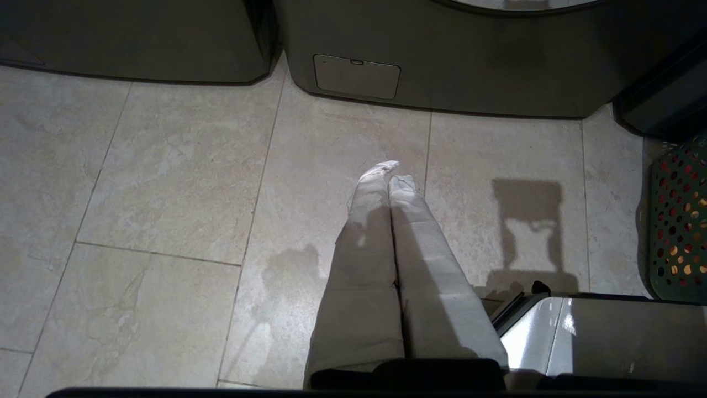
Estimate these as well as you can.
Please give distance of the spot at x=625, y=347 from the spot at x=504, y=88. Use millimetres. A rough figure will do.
476 millimeters

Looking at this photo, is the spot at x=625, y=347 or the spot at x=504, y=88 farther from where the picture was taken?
the spot at x=504, y=88

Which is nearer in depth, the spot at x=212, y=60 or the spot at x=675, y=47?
the spot at x=675, y=47

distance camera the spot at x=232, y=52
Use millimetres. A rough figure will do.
717 millimeters

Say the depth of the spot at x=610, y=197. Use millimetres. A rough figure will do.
750 millimeters

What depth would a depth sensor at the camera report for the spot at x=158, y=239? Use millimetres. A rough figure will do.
822 millimeters

